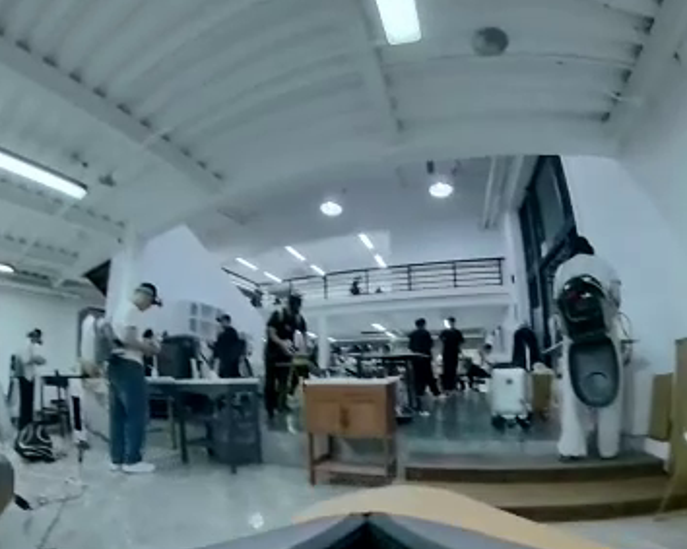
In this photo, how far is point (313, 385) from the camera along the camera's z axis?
1.877 meters

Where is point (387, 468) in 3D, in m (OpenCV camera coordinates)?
(0.276, 1.237, 1.591)

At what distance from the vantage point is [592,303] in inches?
57.27

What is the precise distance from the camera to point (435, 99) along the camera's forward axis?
2243 mm

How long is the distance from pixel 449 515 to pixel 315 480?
63.85 inches

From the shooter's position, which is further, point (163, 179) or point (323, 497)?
point (163, 179)

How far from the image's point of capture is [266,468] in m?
2.033

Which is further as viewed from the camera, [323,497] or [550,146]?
[550,146]

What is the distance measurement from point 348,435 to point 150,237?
11.497ft

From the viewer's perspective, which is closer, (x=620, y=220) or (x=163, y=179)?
(x=620, y=220)

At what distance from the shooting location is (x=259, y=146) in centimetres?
274.4

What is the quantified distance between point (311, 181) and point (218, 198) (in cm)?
100.5

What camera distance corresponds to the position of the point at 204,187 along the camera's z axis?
2.920 meters

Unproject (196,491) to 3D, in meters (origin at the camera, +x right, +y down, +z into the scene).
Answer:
(-1.034, 1.370, 1.493)

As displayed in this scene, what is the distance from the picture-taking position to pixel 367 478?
1.746 m

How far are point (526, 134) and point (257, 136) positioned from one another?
89.50 inches

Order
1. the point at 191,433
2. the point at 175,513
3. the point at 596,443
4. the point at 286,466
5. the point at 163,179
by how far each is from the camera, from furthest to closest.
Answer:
the point at 163,179 → the point at 191,433 → the point at 286,466 → the point at 596,443 → the point at 175,513

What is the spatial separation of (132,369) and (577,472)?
329.1 centimetres

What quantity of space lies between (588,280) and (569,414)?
862mm

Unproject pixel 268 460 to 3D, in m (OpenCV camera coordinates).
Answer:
(-0.694, 1.580, 2.174)

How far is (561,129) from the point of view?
7.096ft

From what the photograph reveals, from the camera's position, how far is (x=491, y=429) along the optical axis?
2.060 meters

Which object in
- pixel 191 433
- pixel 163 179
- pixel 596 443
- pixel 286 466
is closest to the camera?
pixel 596 443
